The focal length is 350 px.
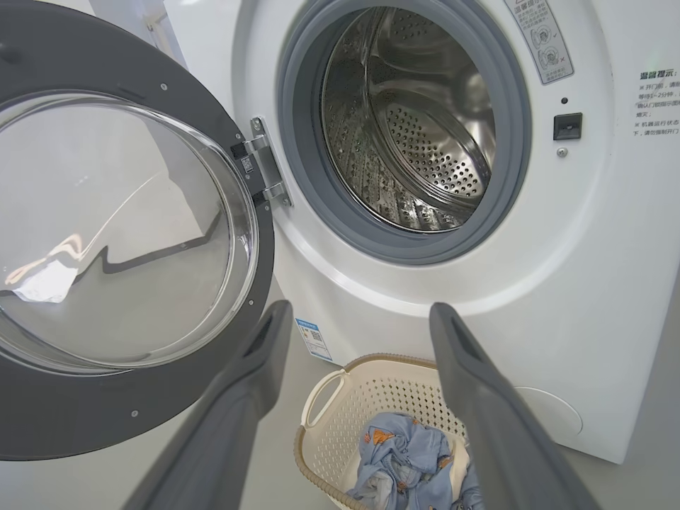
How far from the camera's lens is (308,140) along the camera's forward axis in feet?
1.645

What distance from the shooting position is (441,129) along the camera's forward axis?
0.672m

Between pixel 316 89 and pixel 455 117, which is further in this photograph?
pixel 455 117

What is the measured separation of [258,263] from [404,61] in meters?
0.447

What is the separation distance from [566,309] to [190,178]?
46.8 centimetres

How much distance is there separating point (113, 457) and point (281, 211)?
593 mm

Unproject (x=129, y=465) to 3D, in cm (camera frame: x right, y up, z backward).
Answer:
(-39.9, -39.8, -65.4)

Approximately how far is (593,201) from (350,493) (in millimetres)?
448

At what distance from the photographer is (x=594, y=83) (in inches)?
10.28

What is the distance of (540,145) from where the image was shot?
1.020 ft

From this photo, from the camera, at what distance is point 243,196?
0.504 meters

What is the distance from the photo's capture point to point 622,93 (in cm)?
24.3

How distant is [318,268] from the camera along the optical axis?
57.6 cm

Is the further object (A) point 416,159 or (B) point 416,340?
(A) point 416,159

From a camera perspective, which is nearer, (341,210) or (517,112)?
(517,112)

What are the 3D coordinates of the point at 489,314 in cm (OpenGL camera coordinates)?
(18.3, -7.3, -42.1)

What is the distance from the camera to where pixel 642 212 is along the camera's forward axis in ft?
0.897

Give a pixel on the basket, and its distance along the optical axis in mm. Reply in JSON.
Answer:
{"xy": [379, 397], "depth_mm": 575}
